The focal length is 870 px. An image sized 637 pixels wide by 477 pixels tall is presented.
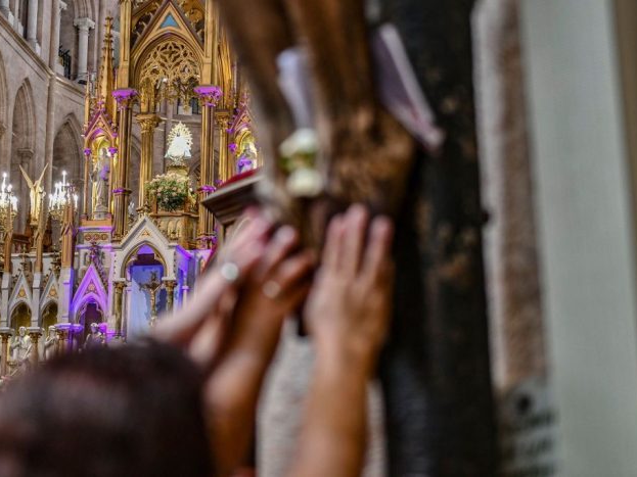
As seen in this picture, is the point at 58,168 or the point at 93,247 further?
the point at 58,168

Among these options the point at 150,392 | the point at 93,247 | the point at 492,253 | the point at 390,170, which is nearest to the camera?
the point at 150,392

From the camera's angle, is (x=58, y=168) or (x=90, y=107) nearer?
(x=90, y=107)

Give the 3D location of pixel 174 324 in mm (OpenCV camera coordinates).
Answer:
(-105, 63, 637)

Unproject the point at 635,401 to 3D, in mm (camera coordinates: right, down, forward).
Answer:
(213, 110, 587)

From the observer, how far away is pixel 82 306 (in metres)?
7.38

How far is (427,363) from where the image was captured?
58 cm

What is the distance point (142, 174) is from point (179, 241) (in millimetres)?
1026

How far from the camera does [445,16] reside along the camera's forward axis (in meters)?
0.60

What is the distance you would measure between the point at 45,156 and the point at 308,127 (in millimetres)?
13386

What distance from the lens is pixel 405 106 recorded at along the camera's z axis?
58cm

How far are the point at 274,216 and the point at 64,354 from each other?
181 millimetres

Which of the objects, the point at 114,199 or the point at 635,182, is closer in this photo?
the point at 635,182

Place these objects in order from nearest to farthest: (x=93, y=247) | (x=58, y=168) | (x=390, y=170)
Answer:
(x=390, y=170), (x=93, y=247), (x=58, y=168)

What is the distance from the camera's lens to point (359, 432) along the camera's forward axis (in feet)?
1.84

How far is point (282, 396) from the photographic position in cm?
76

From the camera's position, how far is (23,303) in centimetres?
760

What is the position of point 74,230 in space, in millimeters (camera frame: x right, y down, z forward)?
(-2092, -70, 7481)

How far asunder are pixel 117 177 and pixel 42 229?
0.86 meters

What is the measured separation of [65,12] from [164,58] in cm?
708

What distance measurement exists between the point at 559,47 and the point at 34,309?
732 cm

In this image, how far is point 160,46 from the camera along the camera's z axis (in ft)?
25.9

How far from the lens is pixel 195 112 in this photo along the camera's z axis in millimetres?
14282
